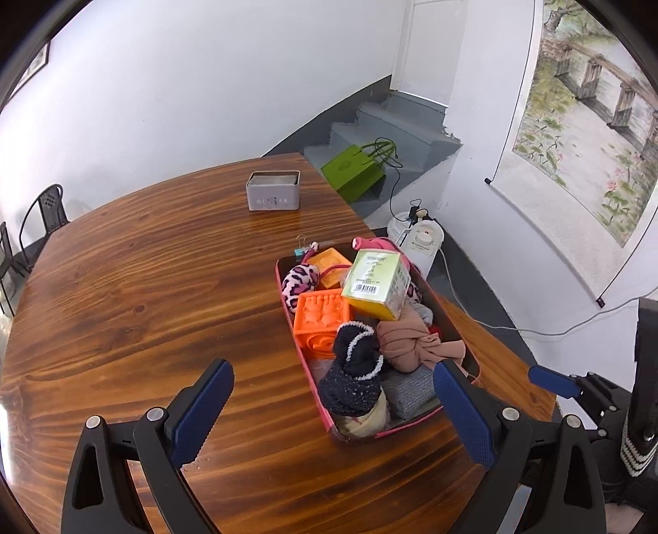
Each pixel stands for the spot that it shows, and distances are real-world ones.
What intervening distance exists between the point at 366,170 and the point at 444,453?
3.835ft

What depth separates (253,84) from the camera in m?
1.26

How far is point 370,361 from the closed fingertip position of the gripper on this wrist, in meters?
0.08

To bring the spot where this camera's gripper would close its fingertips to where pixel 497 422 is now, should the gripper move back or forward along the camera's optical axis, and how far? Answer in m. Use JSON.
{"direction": "back", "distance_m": 0.070}

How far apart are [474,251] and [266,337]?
49.99 inches

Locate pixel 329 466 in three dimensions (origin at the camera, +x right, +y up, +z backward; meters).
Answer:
(-0.004, -0.185, -0.218)

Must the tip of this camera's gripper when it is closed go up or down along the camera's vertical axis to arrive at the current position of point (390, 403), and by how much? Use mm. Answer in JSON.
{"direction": "down", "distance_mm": 80}

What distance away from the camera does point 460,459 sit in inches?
8.62

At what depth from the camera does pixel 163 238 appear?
43.3 centimetres

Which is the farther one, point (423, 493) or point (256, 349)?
point (256, 349)

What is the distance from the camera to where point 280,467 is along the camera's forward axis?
0.21m

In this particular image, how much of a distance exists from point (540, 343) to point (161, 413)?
50.59 inches

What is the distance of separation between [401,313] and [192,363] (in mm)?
260

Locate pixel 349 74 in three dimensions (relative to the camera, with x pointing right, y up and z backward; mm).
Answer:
(125, 1596, -1380)

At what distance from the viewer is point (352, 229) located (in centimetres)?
47.6

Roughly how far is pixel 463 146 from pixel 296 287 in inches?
52.50

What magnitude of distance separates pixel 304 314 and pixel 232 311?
0.14 m

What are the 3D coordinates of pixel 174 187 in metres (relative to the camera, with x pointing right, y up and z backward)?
(-0.452, 0.290, -0.579)

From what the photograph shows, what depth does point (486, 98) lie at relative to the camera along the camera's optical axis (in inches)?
31.20

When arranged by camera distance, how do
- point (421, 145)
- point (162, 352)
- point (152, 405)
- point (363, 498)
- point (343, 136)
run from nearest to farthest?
point (363, 498) < point (152, 405) < point (162, 352) < point (421, 145) < point (343, 136)

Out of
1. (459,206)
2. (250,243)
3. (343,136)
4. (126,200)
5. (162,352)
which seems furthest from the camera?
(343,136)

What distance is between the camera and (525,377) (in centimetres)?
60.7

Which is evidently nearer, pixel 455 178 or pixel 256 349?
pixel 256 349

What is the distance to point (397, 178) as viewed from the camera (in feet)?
3.88

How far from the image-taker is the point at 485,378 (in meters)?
0.61

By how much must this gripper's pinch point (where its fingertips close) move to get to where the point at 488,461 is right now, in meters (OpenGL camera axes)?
(0.049, -0.019, 0.077)
